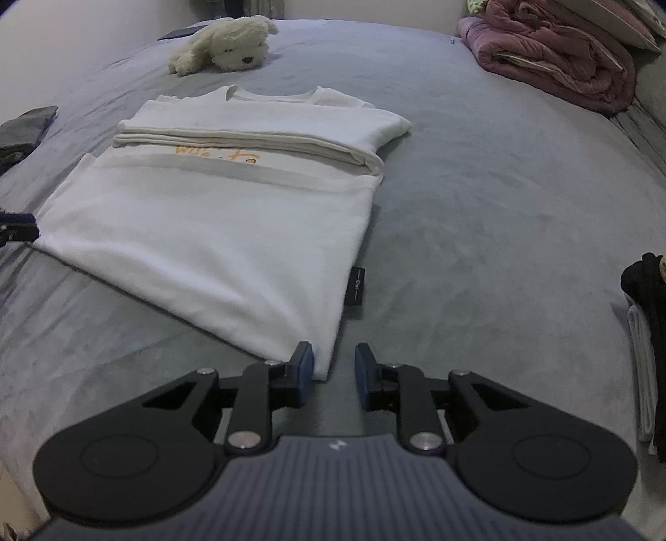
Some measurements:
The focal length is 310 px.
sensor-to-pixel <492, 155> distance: 30.1 centimeters
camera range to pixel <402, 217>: 22.6 centimeters
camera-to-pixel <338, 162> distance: 25.9 centimeters
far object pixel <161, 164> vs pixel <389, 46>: pixel <389, 46>
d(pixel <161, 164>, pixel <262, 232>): 15.1 centimeters
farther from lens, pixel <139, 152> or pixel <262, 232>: pixel <139, 152>
